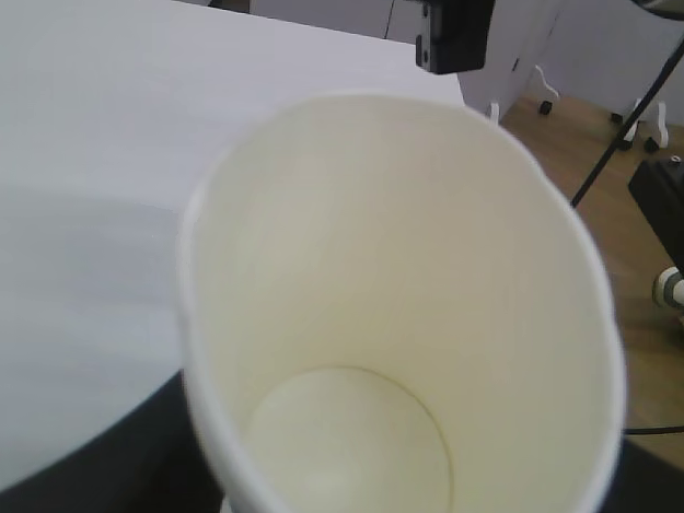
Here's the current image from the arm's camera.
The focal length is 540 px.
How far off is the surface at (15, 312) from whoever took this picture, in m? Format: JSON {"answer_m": 0.221}
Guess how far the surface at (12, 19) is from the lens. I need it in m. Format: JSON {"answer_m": 0.396}
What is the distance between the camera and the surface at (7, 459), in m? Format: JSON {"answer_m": 0.180}
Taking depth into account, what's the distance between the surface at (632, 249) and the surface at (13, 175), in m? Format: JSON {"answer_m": 1.582}
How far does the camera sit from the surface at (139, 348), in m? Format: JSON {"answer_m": 0.219}
